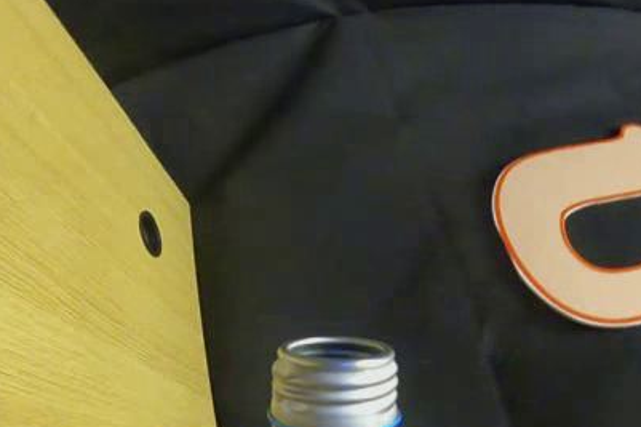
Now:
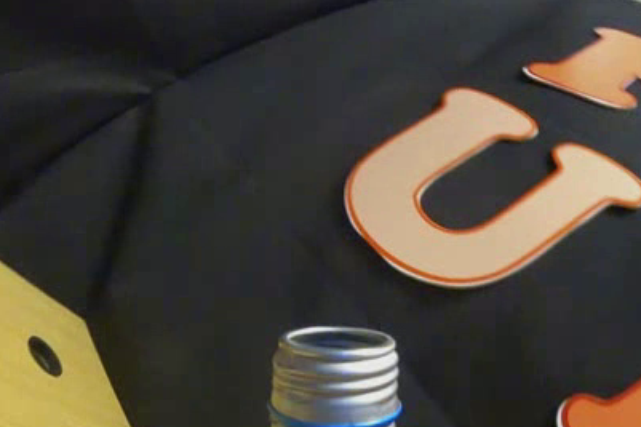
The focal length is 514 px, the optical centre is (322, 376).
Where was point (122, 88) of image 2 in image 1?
[309, 2]
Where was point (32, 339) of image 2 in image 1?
[144, 214]
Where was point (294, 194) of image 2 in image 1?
[446, 164]
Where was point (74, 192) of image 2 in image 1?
[229, 83]
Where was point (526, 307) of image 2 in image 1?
[621, 363]
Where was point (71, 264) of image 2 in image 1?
[196, 148]
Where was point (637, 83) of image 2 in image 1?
out of view
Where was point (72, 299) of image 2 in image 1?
[187, 183]
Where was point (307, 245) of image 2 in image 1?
[441, 218]
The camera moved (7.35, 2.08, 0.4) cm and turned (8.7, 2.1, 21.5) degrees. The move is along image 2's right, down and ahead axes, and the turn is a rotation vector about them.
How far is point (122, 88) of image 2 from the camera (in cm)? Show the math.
In image 1: (309, 2)
Lens distortion: too large to triangulate
Depth ≈ 66.0 cm
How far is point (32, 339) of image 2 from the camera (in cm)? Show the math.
In image 1: (144, 214)
Lens distortion: too large to triangulate
Depth ≈ 52.2 cm
